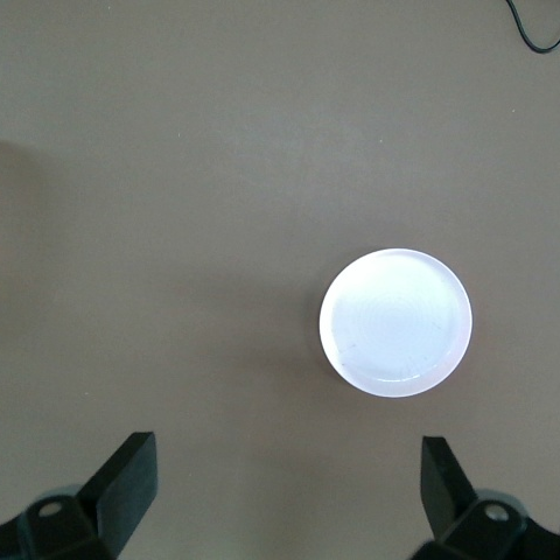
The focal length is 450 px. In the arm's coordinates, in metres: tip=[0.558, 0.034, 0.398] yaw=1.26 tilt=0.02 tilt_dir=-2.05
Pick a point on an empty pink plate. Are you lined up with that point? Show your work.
Empty pink plate: pixel (396, 324)
Spot straight below the gripper: (316, 292)
Gap right in the image ≈ 0.099 m
Gap up in the image ≈ -0.041 m
Image right, in the arm's axes = (cos(yaw), sin(yaw)) = (cos(1.26), sin(1.26)) = (0.306, 0.952)
Image up, in the arm's axes = (-sin(yaw), cos(yaw)) = (-0.952, 0.306)
Move = gap right * image right + gap up * image up = 0.099 * (0.306, 0.952) + (-0.041) * (-0.952, 0.306) = (0.069, 0.082) m
Goal = tip + move = (0.558, 0.034) + (0.069, 0.082) = (0.627, 0.116) m
Distance to move = sqrt(0.069^2 + 0.082^2) = 0.107 m
Lined up (within 0.02 m)? 0.107 >= 0.02, so no
